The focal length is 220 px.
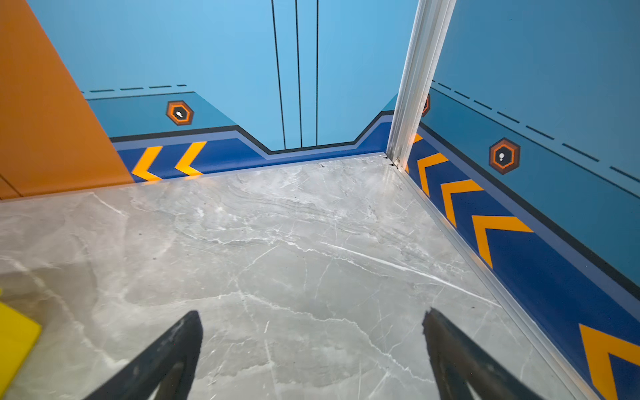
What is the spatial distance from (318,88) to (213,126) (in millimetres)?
216

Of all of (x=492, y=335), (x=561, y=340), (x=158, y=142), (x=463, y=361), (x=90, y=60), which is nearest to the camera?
(x=463, y=361)

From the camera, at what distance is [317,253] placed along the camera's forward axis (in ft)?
1.052

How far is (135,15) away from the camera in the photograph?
0.325 meters

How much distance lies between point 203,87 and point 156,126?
114 mm

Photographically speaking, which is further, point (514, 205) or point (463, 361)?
point (514, 205)

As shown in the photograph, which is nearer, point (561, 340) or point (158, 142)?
point (561, 340)

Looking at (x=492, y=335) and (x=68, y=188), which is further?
(x=68, y=188)

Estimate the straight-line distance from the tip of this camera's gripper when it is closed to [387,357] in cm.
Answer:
18.9

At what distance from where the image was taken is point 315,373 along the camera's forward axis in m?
0.220

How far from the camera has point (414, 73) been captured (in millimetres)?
439

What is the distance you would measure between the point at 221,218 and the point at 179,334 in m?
0.309

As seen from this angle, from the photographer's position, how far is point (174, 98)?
399 mm

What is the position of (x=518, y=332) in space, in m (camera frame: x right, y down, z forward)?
(0.225, 0.143, 0.245)

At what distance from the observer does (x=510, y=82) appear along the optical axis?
292 mm

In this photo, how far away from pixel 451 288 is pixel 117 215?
51.9cm

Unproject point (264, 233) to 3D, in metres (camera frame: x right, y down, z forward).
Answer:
(-0.075, 0.059, 0.349)

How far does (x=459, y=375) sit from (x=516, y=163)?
32.6cm

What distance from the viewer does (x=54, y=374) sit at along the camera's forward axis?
22.1 centimetres

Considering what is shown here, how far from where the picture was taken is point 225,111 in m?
0.429

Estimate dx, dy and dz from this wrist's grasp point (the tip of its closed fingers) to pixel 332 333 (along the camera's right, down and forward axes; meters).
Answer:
(0.022, 0.094, 0.152)

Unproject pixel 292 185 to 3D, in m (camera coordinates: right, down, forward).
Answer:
(-0.039, -0.013, 0.434)

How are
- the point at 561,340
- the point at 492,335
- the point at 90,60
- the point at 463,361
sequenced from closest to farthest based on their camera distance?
the point at 463,361, the point at 492,335, the point at 561,340, the point at 90,60

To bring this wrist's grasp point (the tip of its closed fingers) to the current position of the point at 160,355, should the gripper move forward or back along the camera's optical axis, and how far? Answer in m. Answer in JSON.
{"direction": "back", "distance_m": 0.024}

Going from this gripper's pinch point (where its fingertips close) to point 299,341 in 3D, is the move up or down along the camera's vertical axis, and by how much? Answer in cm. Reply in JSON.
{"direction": "down", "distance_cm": 9.9}

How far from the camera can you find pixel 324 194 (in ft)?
1.356

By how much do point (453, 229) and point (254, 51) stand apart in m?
0.461
